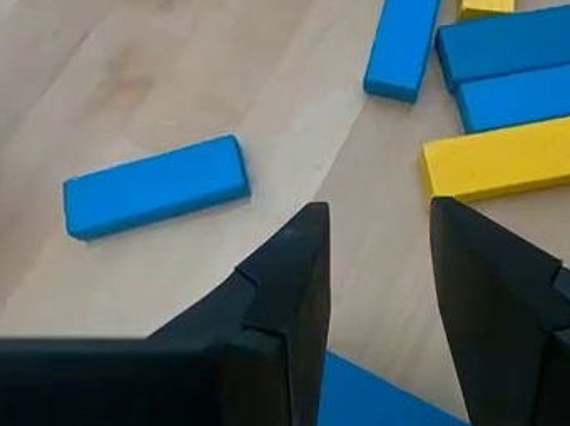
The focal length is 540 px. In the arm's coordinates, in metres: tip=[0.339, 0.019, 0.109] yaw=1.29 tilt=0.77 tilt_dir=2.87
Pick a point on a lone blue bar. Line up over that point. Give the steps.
Lone blue bar: pixel (154, 184)
Where the gripper would land: (352, 305)
Error right in the picture ≈ -0.081 m
Error up in the picture ≈ 0.046 m
Picture right, in the arm's axes = (cos(yaw), sin(yaw)) = (cos(1.29), sin(1.29)) = (0.277, 0.961)
Picture up, in the arm's axes = (-sin(yaw), cos(yaw)) = (-0.961, 0.277)
Move = error right × picture right + error up × picture up = -0.081 × (0.277, 0.961) + 0.046 × (-0.961, 0.277) = (-0.067, -0.065) m
New position = tip + move = (0.339, 0.019) + (-0.067, -0.065) = (0.272, -0.046) m
Distance to move = √((-0.067)² + (-0.065)²) = 0.093 m
Lined up before moving (within 0.02 m)? 0.093 ≥ 0.02, so no
